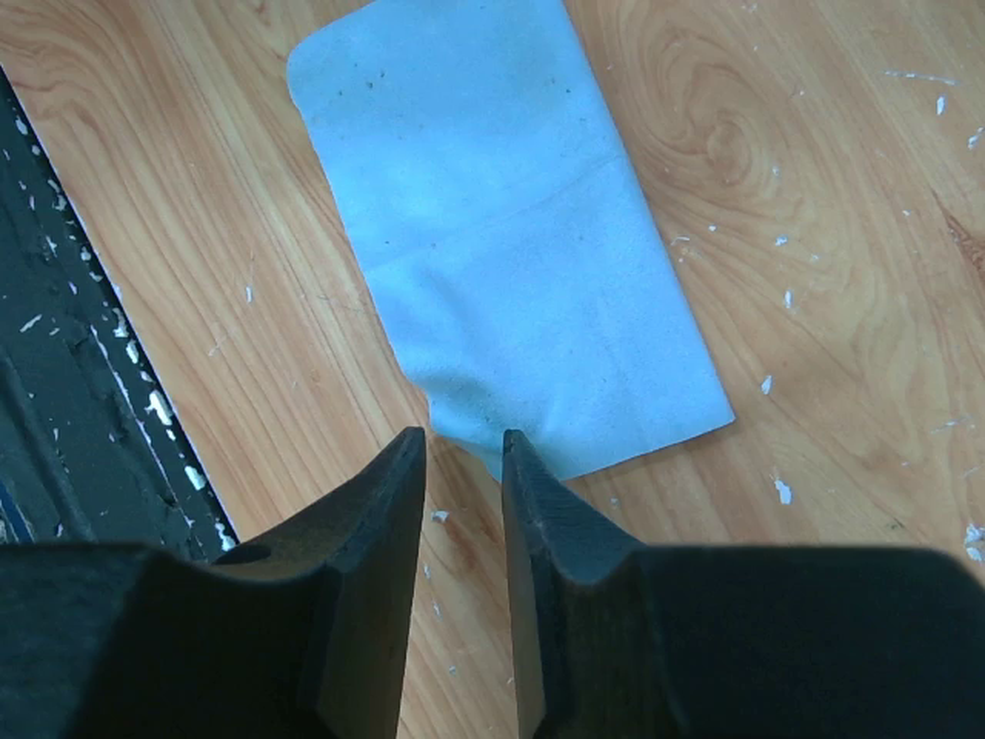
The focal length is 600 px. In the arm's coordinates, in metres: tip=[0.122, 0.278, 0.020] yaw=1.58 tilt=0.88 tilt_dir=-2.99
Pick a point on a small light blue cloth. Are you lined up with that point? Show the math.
Small light blue cloth: pixel (520, 277)
Spot straight below the gripper: (468, 440)
Error right in the picture ≈ 0.014 m
Error up in the picture ≈ 0.042 m
Picture right, in the arm's axes = (cos(yaw), sin(yaw)) = (cos(1.58), sin(1.58)) = (-0.009, 1.000)
Picture up, in the arm's axes = (-sin(yaw), cos(yaw)) = (-1.000, -0.009)
Move = error right · picture right + error up · picture up = 0.014 · (-0.009, 1.000) + 0.042 · (-1.000, -0.009) = (-0.042, 0.014) m
Goal = tip + move = (0.122, 0.278) + (-0.042, 0.014) = (0.080, 0.292) m
Length of the move = √((-0.042)² + 0.014²) = 0.044 m
Lined up (within 0.02 m)? 0.044 ≥ 0.02, so no
